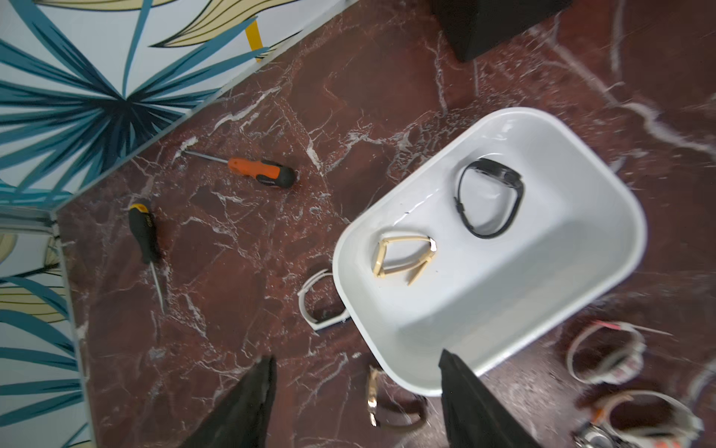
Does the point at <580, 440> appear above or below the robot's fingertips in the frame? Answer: Below.
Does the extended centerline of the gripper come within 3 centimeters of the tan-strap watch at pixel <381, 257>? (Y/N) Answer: N.
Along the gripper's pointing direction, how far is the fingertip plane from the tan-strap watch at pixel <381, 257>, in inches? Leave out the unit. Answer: 6.7
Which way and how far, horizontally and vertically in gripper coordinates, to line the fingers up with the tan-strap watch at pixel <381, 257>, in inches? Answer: right by 1.1, down by 2.7
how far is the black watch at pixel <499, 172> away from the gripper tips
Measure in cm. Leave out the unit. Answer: 22.3
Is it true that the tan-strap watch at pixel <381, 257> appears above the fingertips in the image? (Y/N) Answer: Y.
